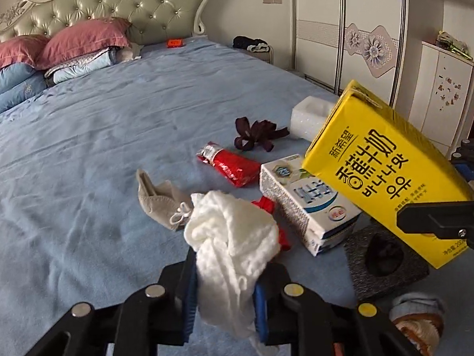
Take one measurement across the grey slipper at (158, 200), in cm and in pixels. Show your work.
Actual size ≈ 4.4 cm
Edge pixels: (149, 215), (171, 182)
Size in pixels = √((171 - 149)² + (215 - 182)²) = 40 px
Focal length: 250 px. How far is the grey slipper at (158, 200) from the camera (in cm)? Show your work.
Depth = focal length · actual size / size in pixels = 250 · 4.4 / 40 = 27.5 cm
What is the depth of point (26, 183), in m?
0.358
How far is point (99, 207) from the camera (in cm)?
29.5
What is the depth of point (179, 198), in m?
0.256
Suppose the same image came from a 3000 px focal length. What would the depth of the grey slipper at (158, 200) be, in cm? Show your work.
Depth = focal length · actual size / size in pixels = 3000 · 4.4 / 40 = 330.0 cm
